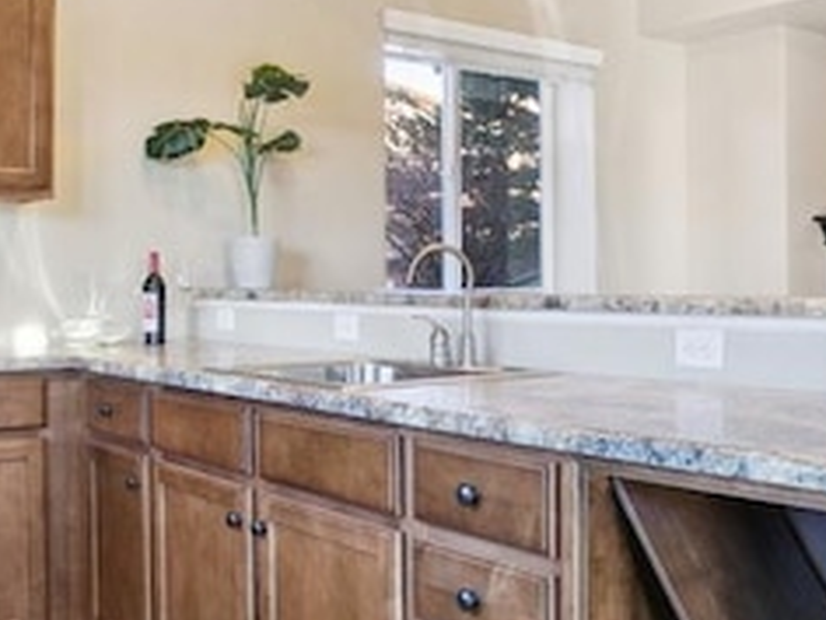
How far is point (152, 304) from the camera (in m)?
3.64
